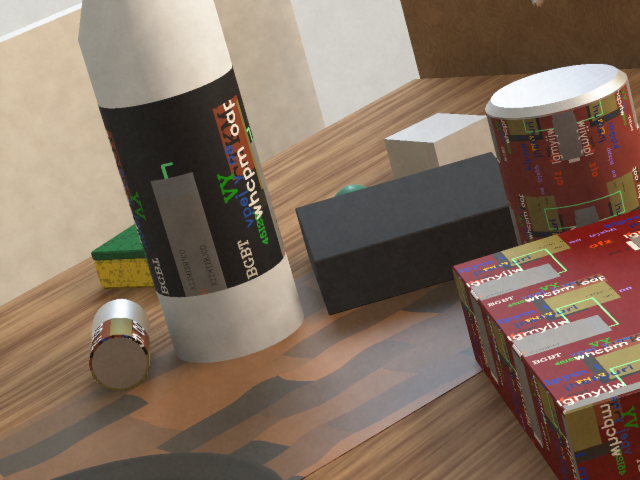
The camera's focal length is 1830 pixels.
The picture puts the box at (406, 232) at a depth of 1.02 m.
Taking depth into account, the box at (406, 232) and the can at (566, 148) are 0.14 m apart.
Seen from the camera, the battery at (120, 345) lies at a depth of 0.99 m.
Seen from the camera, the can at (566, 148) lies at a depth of 0.91 m.
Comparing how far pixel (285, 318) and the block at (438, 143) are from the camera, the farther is the block at (438, 143).
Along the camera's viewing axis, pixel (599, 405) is 0.71 m out.
